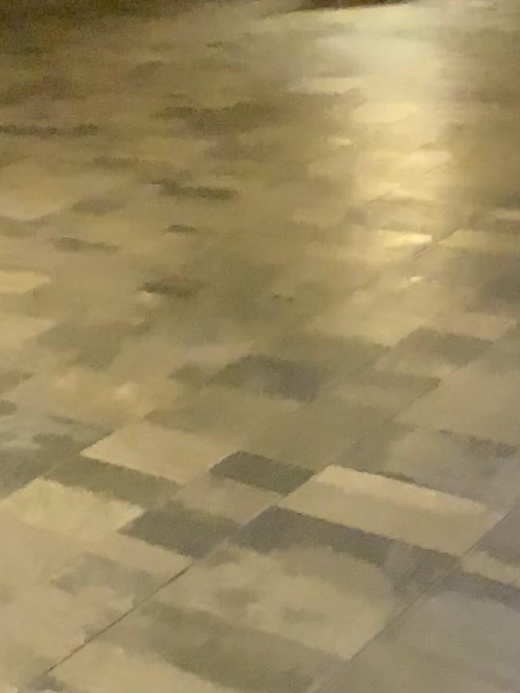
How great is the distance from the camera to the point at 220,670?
107 inches

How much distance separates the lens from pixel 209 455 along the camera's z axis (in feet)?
12.1

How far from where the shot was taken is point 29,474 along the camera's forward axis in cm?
375

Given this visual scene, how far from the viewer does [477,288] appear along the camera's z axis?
14.9 ft

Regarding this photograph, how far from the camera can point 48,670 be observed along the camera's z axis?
282 cm

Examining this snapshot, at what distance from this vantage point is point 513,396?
3.73m

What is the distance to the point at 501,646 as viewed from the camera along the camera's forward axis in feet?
8.65
